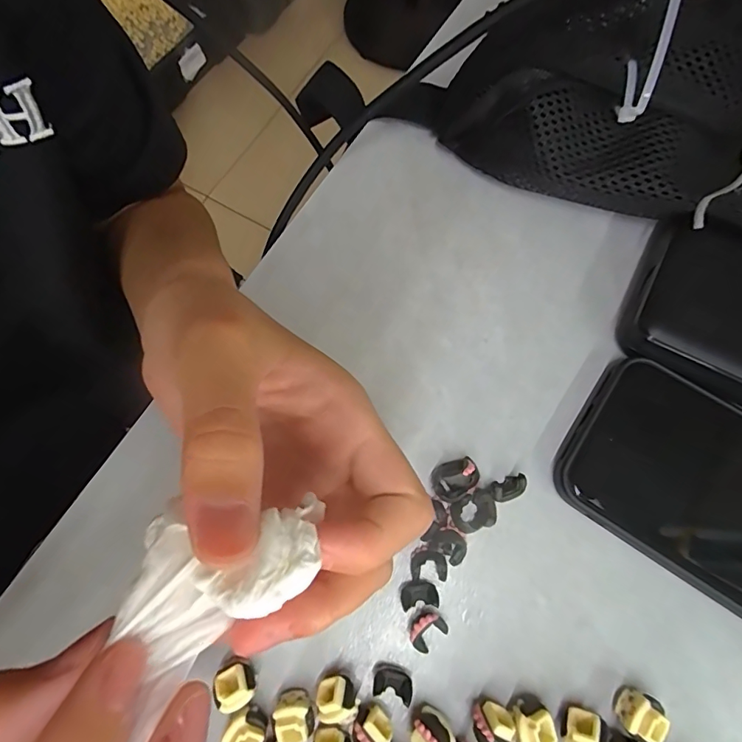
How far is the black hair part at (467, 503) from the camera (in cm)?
19.5
